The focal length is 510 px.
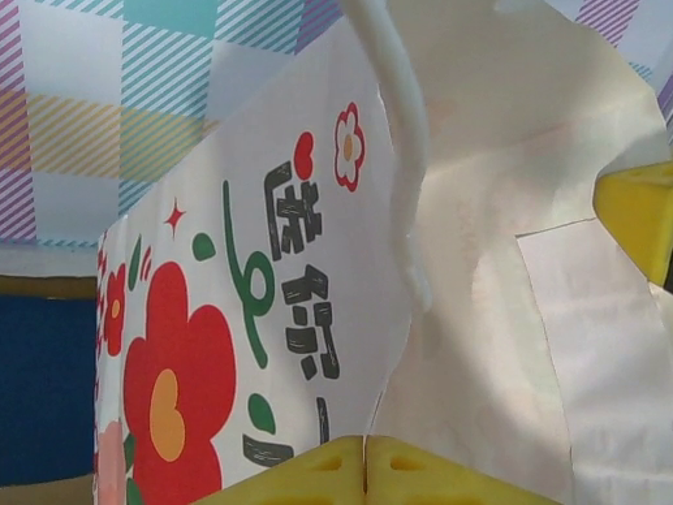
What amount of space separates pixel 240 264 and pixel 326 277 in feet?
0.155

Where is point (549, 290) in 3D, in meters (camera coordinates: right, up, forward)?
(0.084, -0.015, 0.196)

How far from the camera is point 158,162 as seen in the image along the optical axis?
61.1 cm

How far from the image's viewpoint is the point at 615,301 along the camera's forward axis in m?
0.180

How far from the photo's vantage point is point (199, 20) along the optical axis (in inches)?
21.20

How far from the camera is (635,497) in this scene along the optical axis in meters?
0.175

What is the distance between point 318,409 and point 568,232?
118 millimetres

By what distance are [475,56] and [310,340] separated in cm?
9.2

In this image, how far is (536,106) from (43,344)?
43.5cm

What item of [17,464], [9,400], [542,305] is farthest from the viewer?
[9,400]

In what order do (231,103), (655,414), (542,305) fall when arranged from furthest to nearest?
(231,103), (542,305), (655,414)

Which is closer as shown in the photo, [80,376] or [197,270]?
[197,270]

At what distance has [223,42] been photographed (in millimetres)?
557

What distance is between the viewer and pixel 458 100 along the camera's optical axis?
0.163 metres

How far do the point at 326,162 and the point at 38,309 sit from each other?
1.432 feet

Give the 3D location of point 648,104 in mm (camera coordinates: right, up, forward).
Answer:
(99, 47, 158)

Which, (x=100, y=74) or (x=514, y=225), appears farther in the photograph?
(x=100, y=74)

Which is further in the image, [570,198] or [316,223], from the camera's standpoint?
[570,198]

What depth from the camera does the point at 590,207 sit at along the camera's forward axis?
178 mm

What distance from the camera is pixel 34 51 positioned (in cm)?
51.5

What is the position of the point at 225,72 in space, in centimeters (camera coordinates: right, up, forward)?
(-12.1, 19.8, 57.5)

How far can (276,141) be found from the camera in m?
0.152

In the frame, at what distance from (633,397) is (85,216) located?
611 mm
